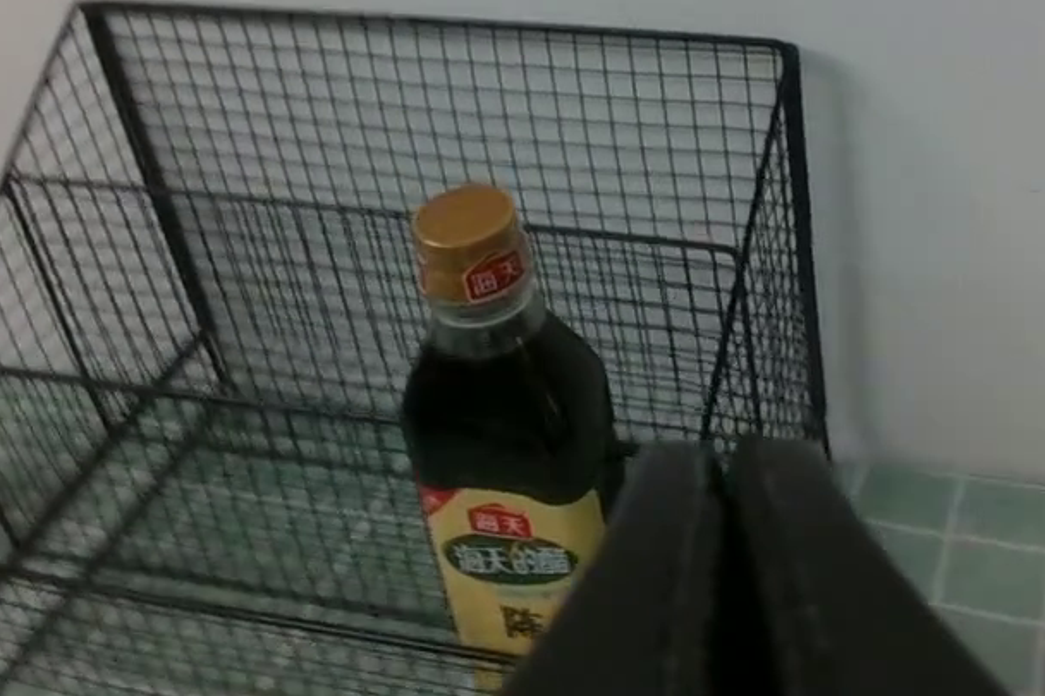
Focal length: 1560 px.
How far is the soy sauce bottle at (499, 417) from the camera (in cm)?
53.0
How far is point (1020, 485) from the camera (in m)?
0.75
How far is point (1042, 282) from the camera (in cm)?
68.9
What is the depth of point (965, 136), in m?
0.66
